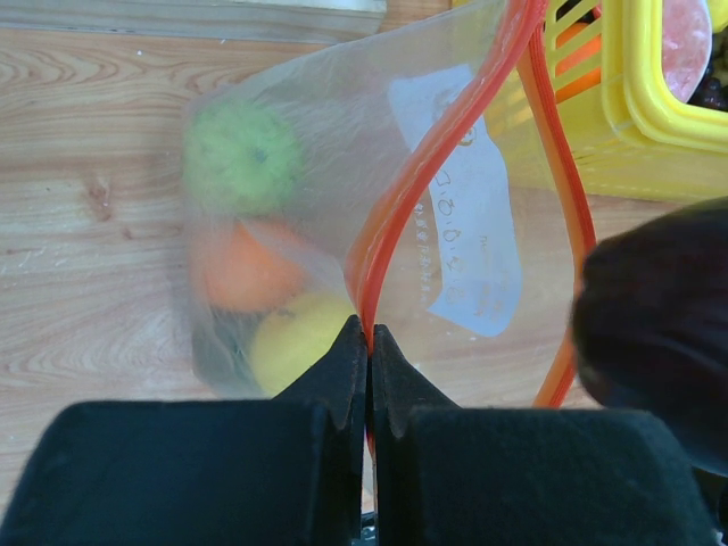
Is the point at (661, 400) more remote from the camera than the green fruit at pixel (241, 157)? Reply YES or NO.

NO.

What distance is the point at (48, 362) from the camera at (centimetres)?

About 31.7 cm.

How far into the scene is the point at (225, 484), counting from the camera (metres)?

About 0.031 m.

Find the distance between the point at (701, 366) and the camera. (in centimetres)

About 9.2 cm.

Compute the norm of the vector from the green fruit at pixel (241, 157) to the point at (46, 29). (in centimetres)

About 16.3 cm.

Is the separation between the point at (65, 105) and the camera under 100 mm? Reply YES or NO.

NO.

